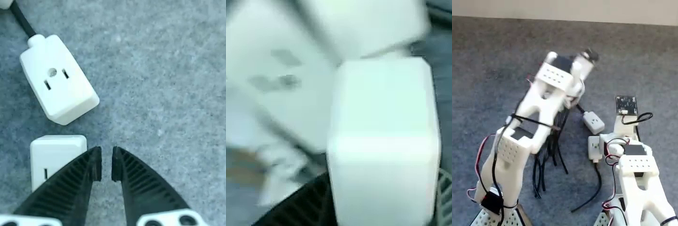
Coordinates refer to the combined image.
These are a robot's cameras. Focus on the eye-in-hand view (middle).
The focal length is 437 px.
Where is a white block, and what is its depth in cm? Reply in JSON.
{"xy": [382, 132], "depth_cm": 9.6}
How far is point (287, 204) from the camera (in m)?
0.112
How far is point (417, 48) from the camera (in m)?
0.155
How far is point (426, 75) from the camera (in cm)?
11.3
